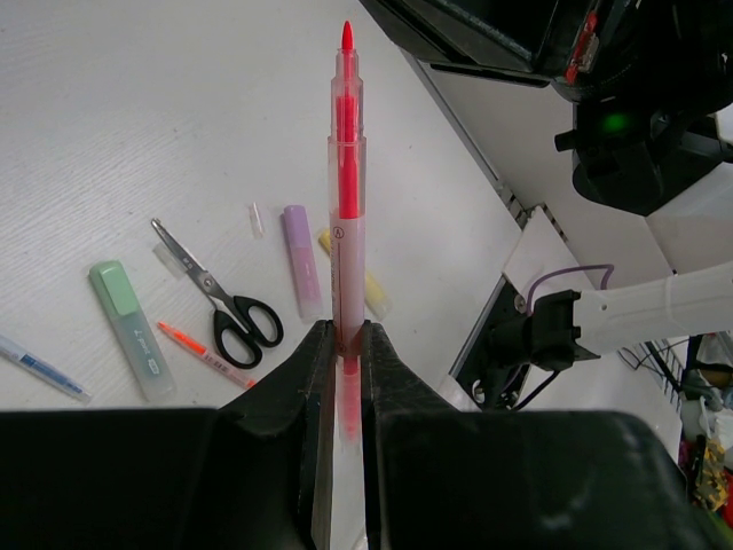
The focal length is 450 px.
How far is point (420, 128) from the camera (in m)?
0.64
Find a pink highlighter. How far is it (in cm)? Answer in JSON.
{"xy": [296, 220], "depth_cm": 46.0}
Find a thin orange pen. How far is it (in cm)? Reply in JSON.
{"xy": [184, 340], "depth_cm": 37.9}
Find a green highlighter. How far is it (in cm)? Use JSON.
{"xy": [108, 275], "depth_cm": 34.6}
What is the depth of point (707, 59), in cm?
19.8
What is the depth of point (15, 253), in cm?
32.4
